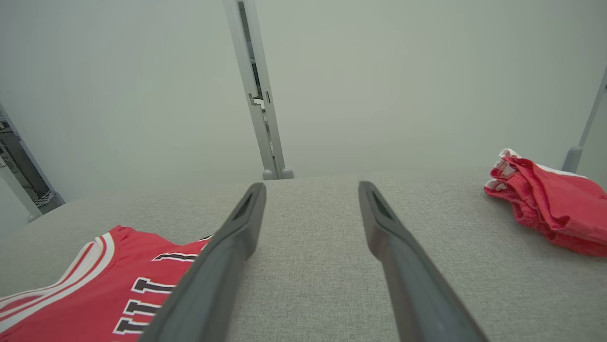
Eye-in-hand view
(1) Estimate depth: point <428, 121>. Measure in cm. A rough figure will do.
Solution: The camera is 70 cm from point <428, 121>.
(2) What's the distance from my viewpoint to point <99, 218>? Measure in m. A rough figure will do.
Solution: 0.42 m from the camera.
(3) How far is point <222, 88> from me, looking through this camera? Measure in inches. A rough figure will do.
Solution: Close to 28 in.
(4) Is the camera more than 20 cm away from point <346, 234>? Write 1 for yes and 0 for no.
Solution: 1
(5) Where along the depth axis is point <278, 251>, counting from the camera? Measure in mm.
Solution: Close to 284 mm.
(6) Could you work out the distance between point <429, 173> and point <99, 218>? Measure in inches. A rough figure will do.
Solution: Close to 24 in.
